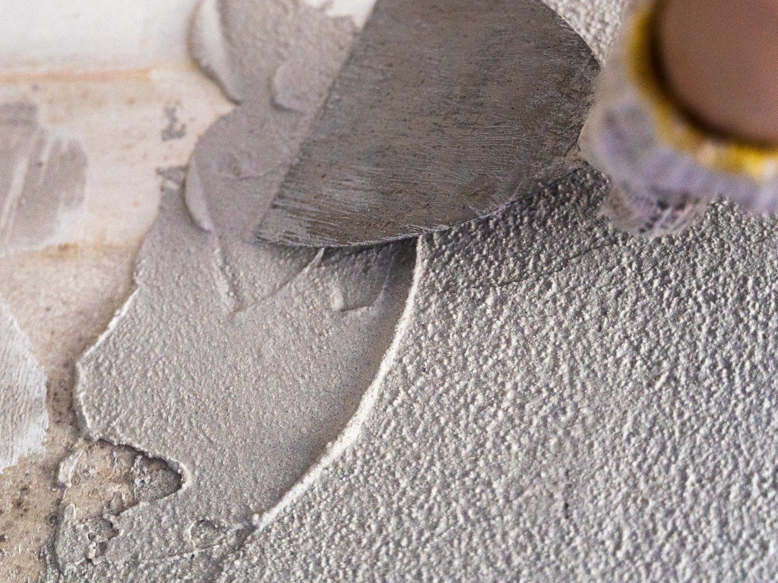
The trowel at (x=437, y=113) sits 37.9 centimetres from the camera.
